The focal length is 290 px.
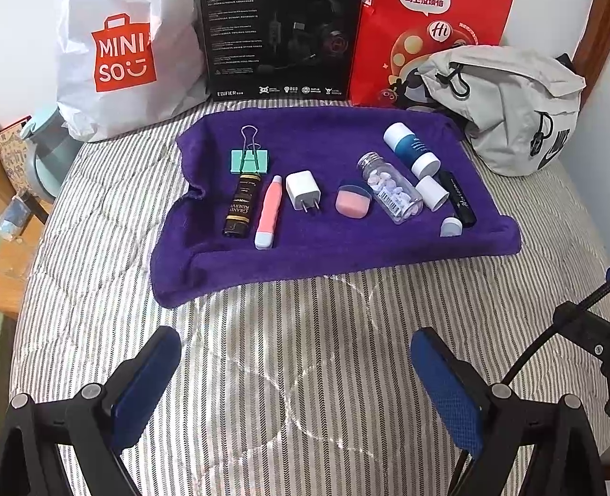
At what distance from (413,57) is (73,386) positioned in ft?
1.852

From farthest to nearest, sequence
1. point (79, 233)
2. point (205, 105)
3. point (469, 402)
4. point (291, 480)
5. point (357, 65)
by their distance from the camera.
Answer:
1. point (205, 105)
2. point (357, 65)
3. point (79, 233)
4. point (291, 480)
5. point (469, 402)

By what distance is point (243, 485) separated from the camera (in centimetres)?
16.9

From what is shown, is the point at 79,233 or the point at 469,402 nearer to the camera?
the point at 469,402

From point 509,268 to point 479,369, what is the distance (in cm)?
13.1

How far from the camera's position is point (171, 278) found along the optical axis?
0.718 feet

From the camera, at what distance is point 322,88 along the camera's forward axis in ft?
1.302

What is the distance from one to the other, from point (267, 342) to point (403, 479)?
0.171 meters

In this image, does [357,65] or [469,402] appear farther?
[357,65]

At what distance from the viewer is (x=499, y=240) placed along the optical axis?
0.259m

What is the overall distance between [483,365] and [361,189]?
8.52 inches

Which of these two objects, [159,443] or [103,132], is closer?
[159,443]

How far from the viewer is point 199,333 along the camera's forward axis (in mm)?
234

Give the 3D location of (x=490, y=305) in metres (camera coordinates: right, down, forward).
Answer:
(0.196, 0.060, 0.259)

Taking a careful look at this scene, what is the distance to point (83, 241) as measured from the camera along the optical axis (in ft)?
0.889

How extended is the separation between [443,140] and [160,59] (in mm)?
387

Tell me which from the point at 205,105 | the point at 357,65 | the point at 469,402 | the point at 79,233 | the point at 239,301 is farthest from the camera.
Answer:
the point at 205,105

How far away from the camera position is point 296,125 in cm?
34.7

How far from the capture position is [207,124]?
0.324 metres

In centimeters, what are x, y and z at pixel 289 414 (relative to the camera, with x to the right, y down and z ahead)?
(-1.2, 13.2, 20.4)

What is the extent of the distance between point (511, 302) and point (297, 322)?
238 millimetres

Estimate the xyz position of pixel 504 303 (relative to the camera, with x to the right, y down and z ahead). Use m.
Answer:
(0.219, 0.060, 0.262)

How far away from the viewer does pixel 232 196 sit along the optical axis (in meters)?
0.303
